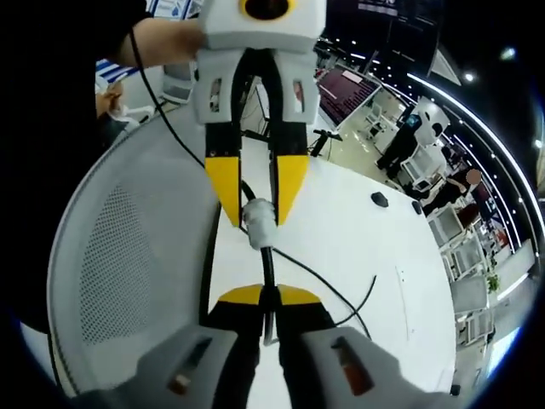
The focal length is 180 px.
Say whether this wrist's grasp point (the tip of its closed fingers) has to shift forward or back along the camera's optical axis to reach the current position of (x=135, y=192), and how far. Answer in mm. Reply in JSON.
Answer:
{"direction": "forward", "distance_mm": 47}

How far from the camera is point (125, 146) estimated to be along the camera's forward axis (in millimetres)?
149

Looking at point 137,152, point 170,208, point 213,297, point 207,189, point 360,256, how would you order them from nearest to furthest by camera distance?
point 137,152 < point 170,208 < point 213,297 < point 207,189 < point 360,256

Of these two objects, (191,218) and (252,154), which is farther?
(252,154)

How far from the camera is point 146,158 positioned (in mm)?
185

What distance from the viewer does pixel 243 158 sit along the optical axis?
537 mm

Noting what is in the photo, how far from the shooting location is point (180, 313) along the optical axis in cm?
22.0

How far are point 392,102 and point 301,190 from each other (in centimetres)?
511.5

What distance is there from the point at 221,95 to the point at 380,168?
3573 millimetres

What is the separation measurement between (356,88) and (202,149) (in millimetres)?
550

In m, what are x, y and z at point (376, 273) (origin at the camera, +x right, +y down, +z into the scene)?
(0.310, 0.197, 0.438)

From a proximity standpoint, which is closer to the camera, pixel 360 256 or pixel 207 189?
pixel 207 189

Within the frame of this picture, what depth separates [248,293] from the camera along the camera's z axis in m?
0.095

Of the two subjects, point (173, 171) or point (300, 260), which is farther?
point (300, 260)

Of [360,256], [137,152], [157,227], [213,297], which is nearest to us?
[137,152]

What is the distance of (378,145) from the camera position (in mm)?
3458

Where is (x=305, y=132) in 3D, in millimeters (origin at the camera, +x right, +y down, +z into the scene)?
(21, -47, 105)

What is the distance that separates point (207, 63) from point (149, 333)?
0.273m

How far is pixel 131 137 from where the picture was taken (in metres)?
0.154

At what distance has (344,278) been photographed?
397 millimetres

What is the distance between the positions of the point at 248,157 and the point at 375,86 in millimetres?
488

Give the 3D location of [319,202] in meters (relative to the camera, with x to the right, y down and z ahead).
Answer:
(0.146, -0.012, 0.532)

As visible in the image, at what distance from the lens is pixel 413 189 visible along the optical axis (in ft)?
7.058

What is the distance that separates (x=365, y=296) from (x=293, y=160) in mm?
443

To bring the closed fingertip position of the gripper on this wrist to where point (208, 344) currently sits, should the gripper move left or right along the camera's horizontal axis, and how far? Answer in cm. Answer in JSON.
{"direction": "left", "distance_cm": 2.7}

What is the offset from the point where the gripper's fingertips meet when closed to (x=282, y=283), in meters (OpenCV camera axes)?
(0.017, 0.095, 0.217)

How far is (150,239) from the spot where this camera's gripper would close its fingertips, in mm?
181
